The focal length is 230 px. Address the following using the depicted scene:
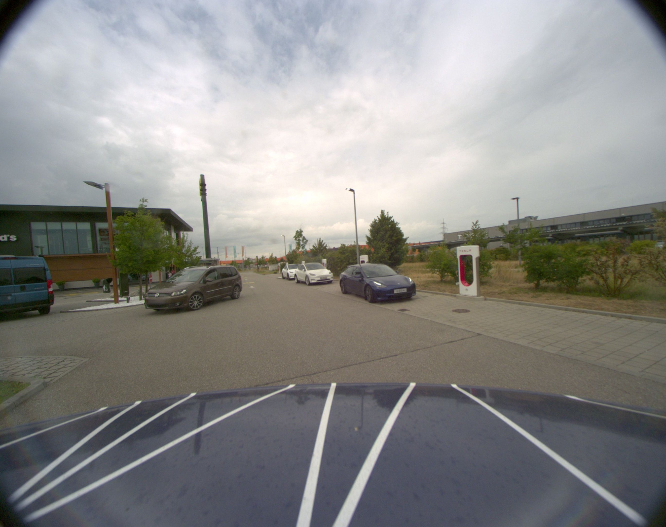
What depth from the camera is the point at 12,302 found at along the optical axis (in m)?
9.06

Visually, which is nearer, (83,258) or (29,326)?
(29,326)

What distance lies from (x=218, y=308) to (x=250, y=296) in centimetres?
357

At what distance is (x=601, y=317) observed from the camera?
17.1 ft

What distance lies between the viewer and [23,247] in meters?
25.3

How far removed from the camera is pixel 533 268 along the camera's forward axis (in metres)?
7.86

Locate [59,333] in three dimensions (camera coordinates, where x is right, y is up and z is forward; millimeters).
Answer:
(-8169, -2008, 6952)

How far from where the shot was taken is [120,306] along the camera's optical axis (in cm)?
1134

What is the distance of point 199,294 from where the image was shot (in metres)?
8.91

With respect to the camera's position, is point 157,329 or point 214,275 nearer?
point 157,329

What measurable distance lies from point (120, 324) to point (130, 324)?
1.40ft

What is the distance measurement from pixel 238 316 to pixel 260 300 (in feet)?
10.9

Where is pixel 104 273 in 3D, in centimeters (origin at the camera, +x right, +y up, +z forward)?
(-2741, -88, 2789)

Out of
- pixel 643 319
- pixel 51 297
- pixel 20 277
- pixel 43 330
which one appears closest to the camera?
pixel 643 319

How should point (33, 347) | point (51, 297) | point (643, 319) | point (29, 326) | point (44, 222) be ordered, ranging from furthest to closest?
1. point (44, 222)
2. point (51, 297)
3. point (29, 326)
4. point (33, 347)
5. point (643, 319)

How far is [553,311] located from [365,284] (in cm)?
539

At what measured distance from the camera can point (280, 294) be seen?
13221mm

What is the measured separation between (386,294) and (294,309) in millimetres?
3409

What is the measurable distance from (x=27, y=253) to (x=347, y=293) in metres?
37.0

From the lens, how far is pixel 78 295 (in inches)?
830

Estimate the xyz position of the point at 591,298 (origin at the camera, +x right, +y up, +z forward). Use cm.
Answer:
(749, -94, 681)

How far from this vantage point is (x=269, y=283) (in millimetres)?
20901

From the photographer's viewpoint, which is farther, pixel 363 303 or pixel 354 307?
pixel 363 303
